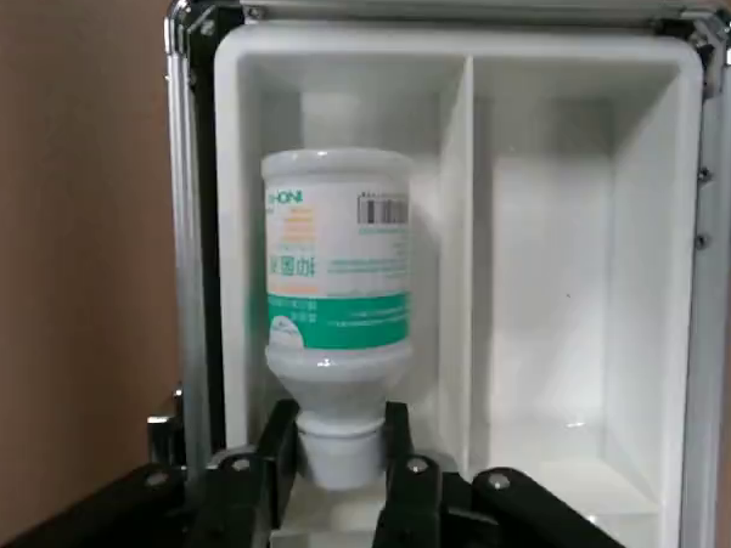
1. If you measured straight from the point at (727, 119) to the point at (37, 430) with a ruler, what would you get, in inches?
Around 12.8 inches
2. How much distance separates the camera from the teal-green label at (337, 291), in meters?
Around 0.123 meters
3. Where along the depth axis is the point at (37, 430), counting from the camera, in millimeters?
Around 245 millimeters
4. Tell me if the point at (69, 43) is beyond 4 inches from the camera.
Yes
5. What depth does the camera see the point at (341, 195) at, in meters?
Around 0.121 meters
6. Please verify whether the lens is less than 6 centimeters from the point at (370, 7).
No
